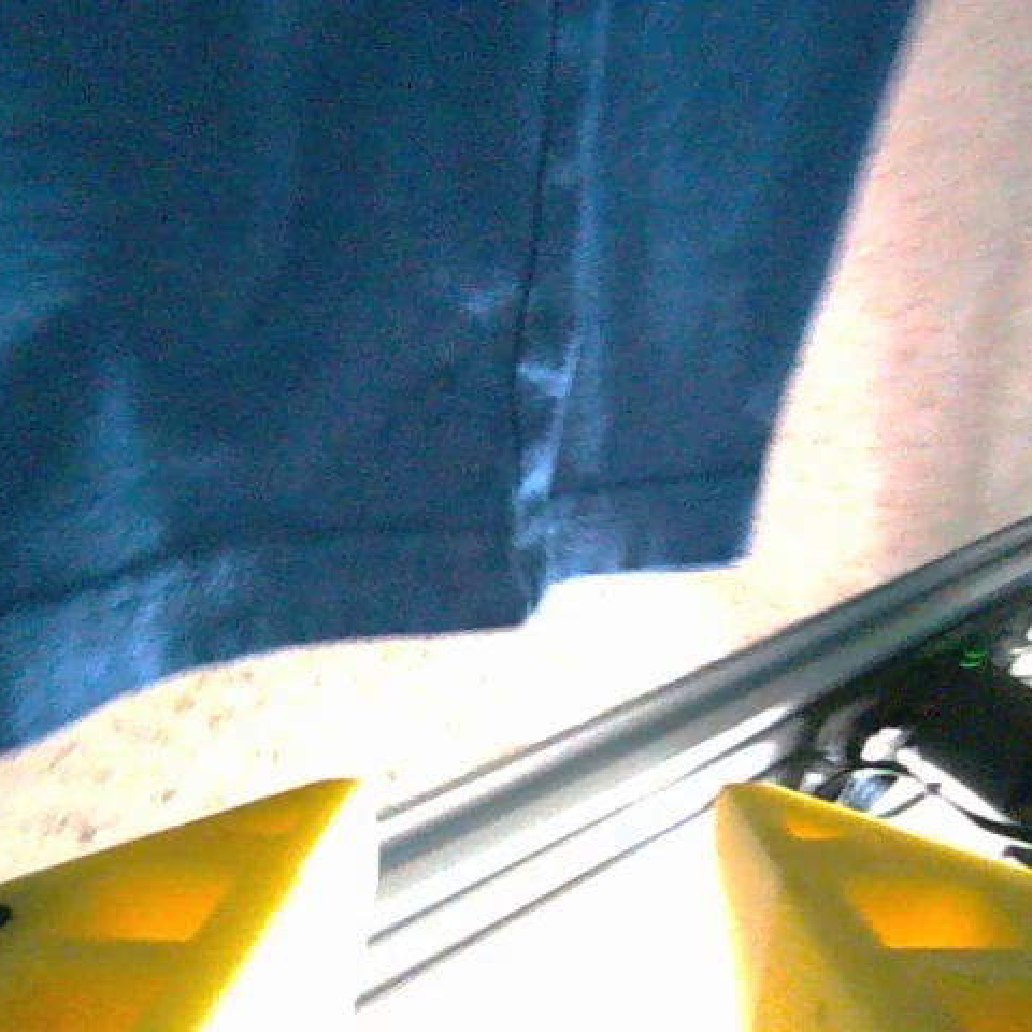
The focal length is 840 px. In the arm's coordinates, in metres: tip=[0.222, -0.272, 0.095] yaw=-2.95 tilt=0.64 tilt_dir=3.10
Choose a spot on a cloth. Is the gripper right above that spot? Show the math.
Cloth: at (274, 323)
Where the gripper would land: (259, 481)
Error right in the picture ~ 0.008 m
Error up in the picture ~ 0.028 m
Picture right, in the arm's axes = (cos(yaw), sin(yaw)) = (cos(-2.95), sin(-2.95)) = (-0.982, -0.190)
Picture up, in the arm's axes = (-sin(yaw), cos(yaw)) = (0.190, -0.982)
Move = error right * picture right + error up * picture up = 0.008 * (-0.982, -0.190) + 0.028 * (0.190, -0.982) = (-0.003, -0.029) m
Target = tip + move = (0.222, -0.272) + (-0.003, -0.029) = (0.219, -0.301) m
Length of the move = sqrt((-0.003)**2 + (-0.029)**2) = 0.029 m
Lined up (within 0.02 m)? 0.029 >= 0.02, so no
